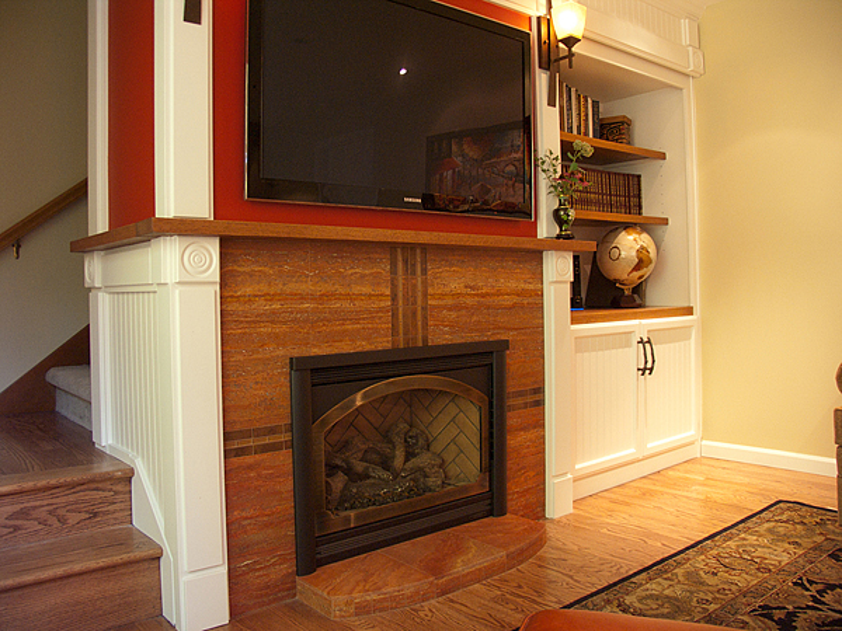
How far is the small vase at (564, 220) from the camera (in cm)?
293.4
